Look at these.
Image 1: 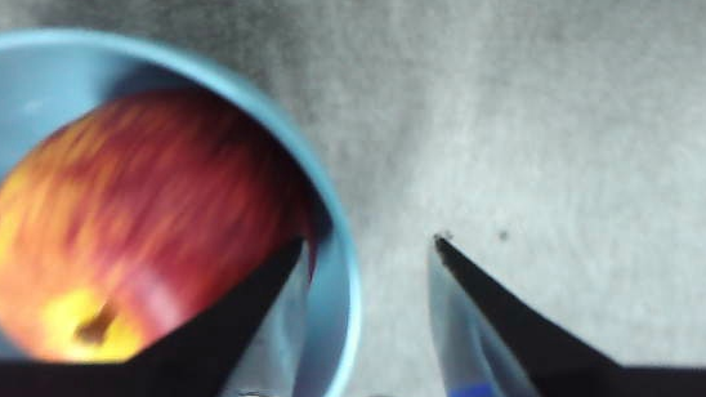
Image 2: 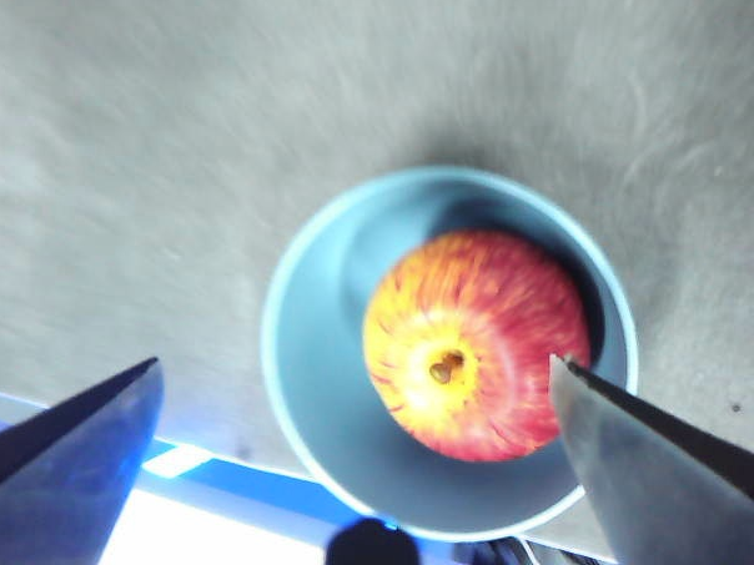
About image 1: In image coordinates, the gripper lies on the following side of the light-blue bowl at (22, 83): right.
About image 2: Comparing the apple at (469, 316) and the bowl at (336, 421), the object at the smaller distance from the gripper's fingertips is the apple.
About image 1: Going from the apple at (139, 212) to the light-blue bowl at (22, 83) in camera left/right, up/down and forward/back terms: 1.7 inches left, 1.1 inches up and 1.4 inches forward.
